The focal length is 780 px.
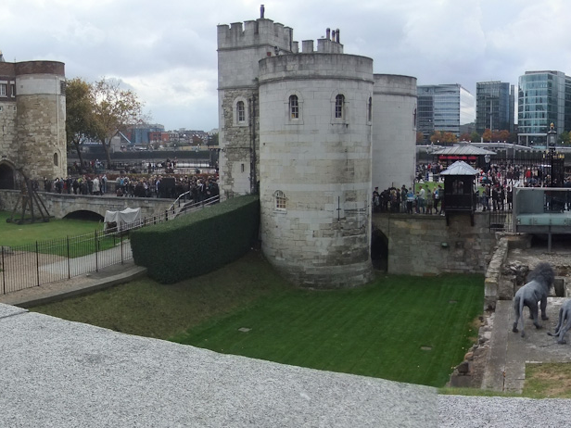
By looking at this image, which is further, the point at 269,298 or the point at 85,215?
the point at 85,215

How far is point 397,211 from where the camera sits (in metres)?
33.6

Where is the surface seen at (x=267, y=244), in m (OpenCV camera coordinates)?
(-0.69, 1.17, 30.39)

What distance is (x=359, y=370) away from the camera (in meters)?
19.9

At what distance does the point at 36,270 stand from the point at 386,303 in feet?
38.5

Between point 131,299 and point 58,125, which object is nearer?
point 131,299

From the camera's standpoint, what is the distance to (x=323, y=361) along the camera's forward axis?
805 inches

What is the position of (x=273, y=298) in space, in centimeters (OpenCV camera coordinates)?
(-39, 299, 2757)

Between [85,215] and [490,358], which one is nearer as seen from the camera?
[490,358]

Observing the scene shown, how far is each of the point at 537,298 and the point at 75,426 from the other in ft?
33.6

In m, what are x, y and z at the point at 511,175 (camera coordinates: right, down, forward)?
(12.53, -2.14, 42.51)

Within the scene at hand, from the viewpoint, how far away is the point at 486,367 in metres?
13.5

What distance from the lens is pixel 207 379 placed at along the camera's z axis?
789 cm

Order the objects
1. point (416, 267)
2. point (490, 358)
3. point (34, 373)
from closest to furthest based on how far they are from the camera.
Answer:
point (34, 373)
point (490, 358)
point (416, 267)

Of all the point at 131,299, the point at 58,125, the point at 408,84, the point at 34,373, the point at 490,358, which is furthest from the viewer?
the point at 58,125

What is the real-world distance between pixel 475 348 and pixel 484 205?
49.7 ft

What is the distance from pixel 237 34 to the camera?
1316 inches

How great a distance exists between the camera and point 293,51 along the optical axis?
35829 mm

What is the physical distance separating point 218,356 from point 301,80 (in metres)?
21.3

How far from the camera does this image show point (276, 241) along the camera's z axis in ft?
97.8

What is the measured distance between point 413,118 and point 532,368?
95.0 feet

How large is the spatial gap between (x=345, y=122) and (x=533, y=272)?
14677mm

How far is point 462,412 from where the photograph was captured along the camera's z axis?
7.16 meters
